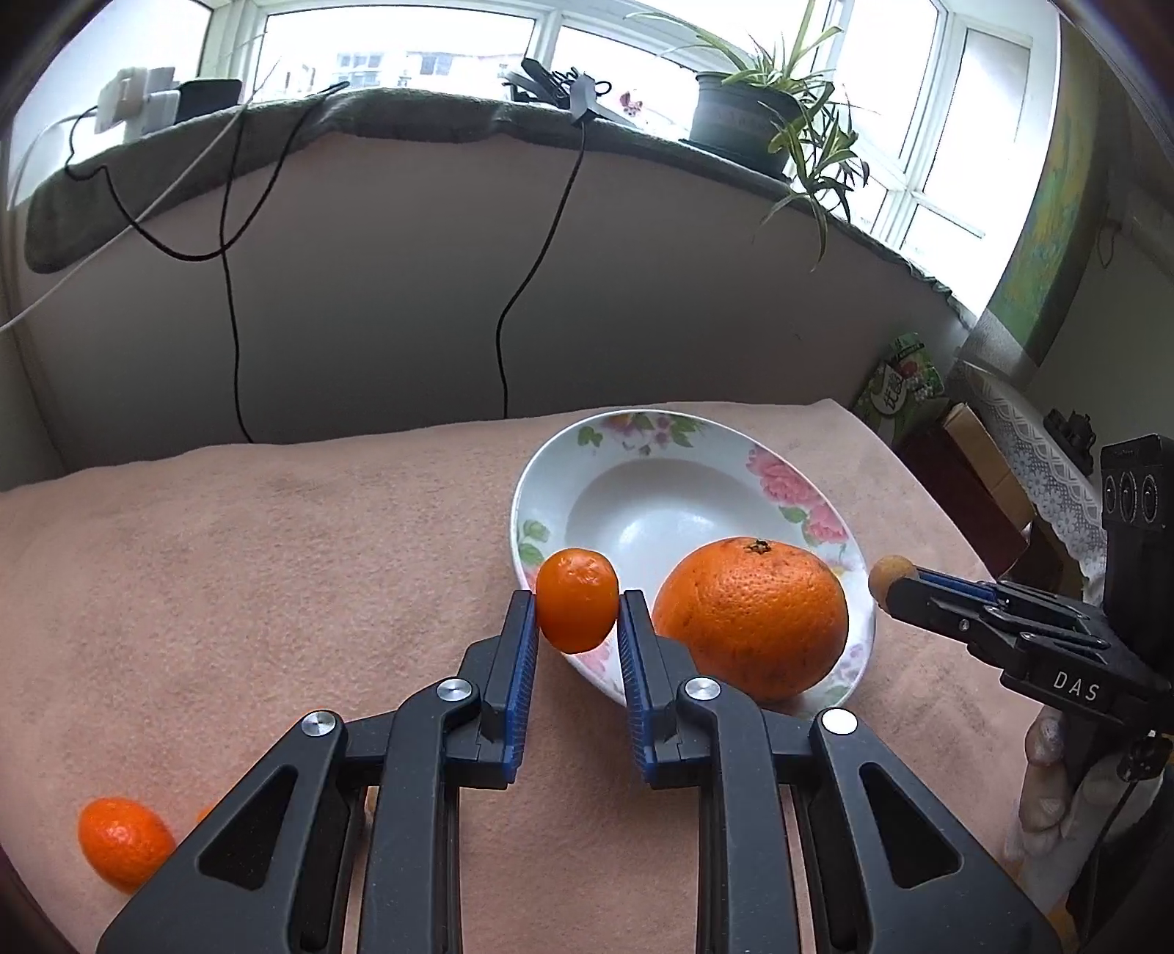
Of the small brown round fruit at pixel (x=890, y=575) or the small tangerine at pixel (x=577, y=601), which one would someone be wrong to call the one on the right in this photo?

The small tangerine.

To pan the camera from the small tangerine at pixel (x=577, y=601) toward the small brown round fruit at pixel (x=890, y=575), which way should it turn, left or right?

Right.

